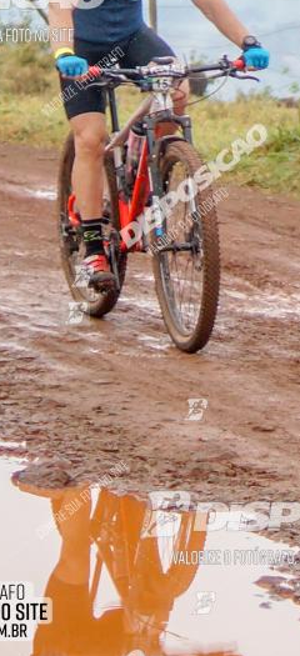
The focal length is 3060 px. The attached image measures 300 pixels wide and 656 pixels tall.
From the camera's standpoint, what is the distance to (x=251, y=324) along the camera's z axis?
54.1 feet

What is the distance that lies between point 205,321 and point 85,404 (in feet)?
4.80

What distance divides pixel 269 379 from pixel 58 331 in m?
2.09

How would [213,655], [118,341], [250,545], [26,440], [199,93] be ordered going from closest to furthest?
[213,655] < [250,545] < [26,440] < [118,341] < [199,93]

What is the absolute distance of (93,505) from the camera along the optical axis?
1096cm

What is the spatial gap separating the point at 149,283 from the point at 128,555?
848cm

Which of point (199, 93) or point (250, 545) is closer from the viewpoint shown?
point (250, 545)

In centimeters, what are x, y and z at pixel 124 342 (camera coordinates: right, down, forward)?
(-13, 8, 1562)

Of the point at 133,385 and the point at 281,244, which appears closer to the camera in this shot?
the point at 133,385

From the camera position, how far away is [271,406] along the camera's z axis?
43.5 feet

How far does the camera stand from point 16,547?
10189 millimetres

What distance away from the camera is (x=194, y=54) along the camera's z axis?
43.0 metres

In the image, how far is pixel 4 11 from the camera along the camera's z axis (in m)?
45.5

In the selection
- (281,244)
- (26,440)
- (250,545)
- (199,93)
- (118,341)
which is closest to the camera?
(250,545)

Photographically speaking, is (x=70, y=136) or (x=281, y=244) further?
(x=281, y=244)

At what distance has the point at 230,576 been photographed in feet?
32.0

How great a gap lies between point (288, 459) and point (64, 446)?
0.94 metres

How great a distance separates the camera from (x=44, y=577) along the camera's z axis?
31.9ft

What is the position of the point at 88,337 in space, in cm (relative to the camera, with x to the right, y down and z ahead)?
(-32, 5, 1576)

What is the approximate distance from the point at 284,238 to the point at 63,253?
156 inches

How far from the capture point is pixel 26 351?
15.0m

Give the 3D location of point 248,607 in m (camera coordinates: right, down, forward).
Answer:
(0.30, 0.85, 9.24)

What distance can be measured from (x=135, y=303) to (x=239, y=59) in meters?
3.12
